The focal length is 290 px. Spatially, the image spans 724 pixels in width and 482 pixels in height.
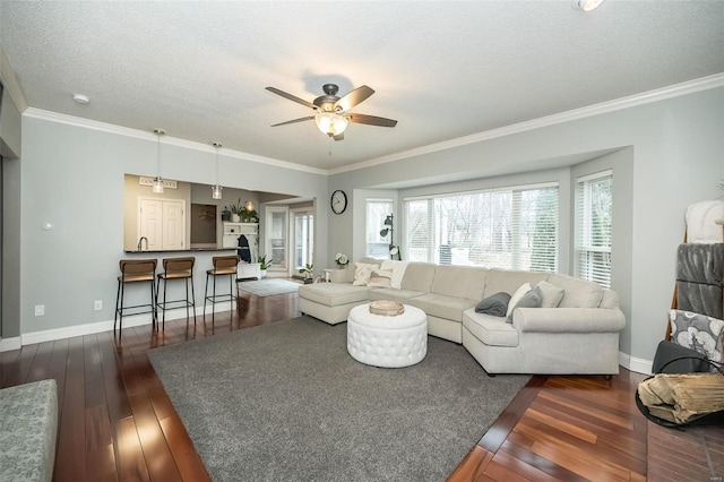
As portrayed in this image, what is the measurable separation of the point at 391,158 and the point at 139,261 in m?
4.21

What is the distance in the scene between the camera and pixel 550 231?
4281mm

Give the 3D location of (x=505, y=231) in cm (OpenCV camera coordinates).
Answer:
(230, -15, 473)

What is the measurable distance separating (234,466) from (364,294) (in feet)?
10.4

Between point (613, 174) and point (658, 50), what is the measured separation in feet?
4.58

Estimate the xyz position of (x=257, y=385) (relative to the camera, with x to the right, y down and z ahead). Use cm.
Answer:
(-93, 128, 260)

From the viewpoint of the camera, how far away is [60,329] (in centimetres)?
370

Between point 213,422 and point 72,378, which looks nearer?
point 213,422

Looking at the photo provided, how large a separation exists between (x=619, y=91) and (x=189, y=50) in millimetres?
3916

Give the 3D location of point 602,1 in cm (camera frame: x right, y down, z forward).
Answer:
(142, -141, 173)

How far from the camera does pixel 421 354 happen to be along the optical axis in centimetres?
312

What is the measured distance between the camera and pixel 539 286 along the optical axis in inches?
124

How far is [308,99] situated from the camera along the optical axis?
10.1ft

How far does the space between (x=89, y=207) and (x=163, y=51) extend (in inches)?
110

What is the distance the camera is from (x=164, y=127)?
3.97m

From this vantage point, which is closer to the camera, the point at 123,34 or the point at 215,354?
the point at 123,34

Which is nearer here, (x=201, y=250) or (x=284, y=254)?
(x=201, y=250)

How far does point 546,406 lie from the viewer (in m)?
2.34

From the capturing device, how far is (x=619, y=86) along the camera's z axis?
281cm

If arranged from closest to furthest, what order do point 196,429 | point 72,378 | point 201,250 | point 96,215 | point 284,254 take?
1. point 196,429
2. point 72,378
3. point 96,215
4. point 201,250
5. point 284,254

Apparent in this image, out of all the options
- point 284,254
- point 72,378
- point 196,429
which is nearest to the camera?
point 196,429

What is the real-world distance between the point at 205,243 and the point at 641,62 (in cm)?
934

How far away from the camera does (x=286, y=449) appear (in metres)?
1.82
